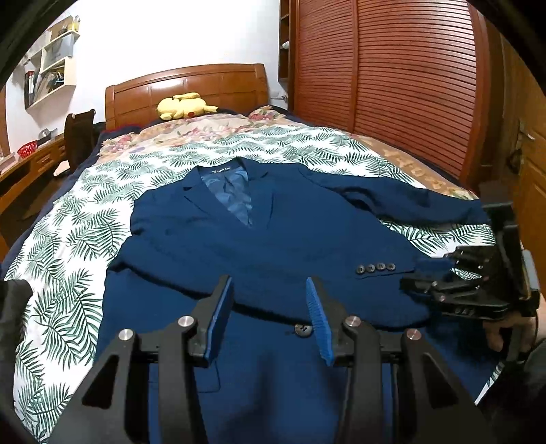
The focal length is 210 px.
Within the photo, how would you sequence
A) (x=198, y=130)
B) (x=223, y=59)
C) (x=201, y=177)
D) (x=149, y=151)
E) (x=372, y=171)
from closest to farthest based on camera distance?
(x=201, y=177), (x=372, y=171), (x=149, y=151), (x=198, y=130), (x=223, y=59)

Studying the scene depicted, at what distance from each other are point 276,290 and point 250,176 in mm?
347

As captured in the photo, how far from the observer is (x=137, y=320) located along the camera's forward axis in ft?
0.61

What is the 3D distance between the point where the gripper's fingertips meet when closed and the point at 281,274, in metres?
0.12

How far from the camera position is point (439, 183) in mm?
472

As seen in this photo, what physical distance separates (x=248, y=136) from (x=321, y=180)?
562 millimetres

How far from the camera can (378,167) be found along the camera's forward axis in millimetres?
560

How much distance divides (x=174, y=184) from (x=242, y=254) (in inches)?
12.23

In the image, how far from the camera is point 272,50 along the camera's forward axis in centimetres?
149.0

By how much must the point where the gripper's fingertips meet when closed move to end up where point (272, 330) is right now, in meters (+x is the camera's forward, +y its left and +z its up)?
(0.060, -0.002, -0.068)

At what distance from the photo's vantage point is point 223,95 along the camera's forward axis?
4.931 ft

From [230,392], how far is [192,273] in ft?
0.50

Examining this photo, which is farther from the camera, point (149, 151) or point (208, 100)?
point (208, 100)

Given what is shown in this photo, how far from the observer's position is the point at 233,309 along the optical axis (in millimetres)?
214

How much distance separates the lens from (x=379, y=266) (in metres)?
0.26

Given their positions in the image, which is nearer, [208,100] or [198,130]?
[198,130]

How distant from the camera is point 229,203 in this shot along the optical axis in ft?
1.36

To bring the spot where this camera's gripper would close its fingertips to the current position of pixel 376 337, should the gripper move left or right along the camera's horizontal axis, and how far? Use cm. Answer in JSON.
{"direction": "right", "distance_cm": 4.0}

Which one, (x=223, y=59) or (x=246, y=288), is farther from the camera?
(x=223, y=59)

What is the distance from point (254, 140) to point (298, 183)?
472 mm

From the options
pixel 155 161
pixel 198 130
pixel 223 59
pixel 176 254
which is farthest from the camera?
pixel 223 59

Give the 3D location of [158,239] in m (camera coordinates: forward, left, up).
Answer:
(0.285, 0.171, -0.018)

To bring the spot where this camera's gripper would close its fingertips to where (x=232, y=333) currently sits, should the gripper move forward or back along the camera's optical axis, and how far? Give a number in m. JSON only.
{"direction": "forward", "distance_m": 0.056}

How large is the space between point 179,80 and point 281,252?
5.927ft

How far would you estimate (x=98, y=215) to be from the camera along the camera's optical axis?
377 millimetres

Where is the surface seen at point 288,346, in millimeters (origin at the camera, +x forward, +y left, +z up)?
(177, -16, -113)

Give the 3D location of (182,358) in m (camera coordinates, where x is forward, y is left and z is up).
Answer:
(0.054, 0.029, -0.043)
